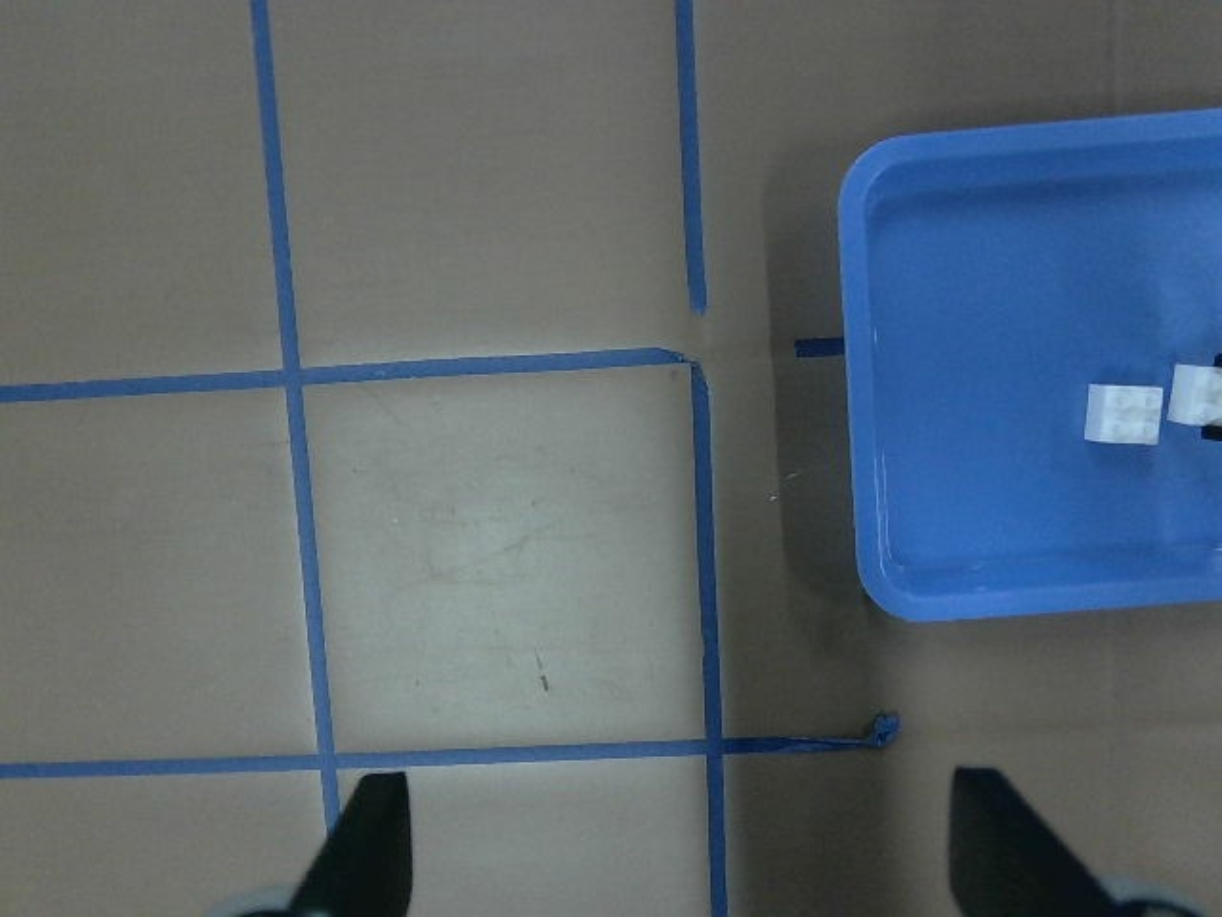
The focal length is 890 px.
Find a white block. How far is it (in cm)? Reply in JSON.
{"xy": [1121, 411], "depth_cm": 49.4}
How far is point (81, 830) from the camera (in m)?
0.560
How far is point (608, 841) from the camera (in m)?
0.551
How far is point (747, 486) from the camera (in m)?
0.524
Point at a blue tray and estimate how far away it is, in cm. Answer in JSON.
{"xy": [1037, 262], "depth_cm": 50.5}
